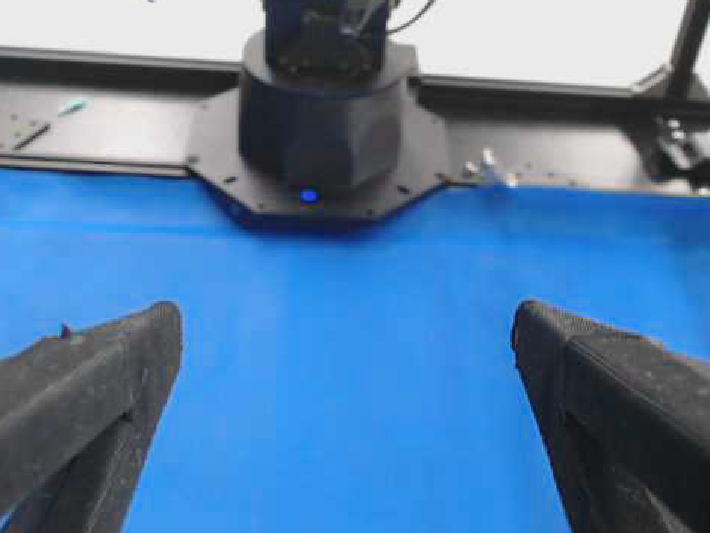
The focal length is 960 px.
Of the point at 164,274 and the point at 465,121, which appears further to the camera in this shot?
the point at 465,121

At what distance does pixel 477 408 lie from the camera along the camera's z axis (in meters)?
0.577

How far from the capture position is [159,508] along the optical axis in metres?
0.504

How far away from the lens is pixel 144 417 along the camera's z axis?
14.9 cm

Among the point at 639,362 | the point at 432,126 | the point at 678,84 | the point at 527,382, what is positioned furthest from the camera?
the point at 678,84

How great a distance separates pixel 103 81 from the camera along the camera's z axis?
2.747 feet

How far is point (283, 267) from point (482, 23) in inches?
17.19

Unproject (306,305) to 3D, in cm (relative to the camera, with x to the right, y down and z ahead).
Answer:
(-3.2, 2.5, 63.3)

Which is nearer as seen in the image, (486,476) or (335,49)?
(486,476)

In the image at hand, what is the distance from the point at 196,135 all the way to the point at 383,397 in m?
0.275

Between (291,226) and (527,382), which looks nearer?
(527,382)

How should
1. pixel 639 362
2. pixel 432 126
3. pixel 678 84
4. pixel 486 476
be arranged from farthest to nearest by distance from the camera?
pixel 678 84, pixel 432 126, pixel 486 476, pixel 639 362

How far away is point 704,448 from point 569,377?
4.1cm

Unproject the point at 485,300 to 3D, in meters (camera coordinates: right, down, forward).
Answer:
(0.088, 0.023, 0.651)

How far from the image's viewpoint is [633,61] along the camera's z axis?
37.08 inches

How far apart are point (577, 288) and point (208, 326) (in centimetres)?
25.5

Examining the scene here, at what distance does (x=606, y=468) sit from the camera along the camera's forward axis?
0.136m

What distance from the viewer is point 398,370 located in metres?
0.595

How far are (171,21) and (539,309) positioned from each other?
0.849m

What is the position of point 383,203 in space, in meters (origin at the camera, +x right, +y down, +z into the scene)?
(0.020, -0.045, 0.689)

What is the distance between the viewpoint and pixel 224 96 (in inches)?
30.60

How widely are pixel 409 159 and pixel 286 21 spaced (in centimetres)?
14.2

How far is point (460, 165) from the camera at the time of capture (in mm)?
775
